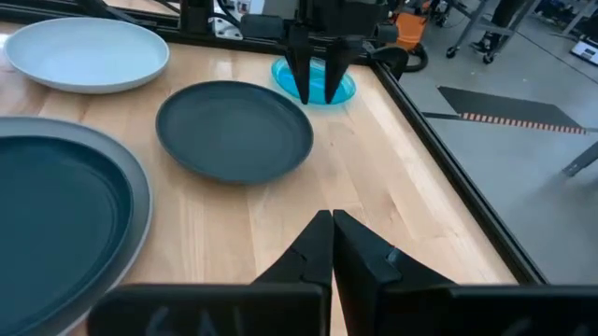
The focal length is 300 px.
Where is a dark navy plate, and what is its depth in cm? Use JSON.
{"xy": [234, 126], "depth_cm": 40.7}
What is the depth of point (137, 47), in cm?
47.6
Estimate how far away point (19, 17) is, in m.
0.460
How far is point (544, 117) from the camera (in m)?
2.883
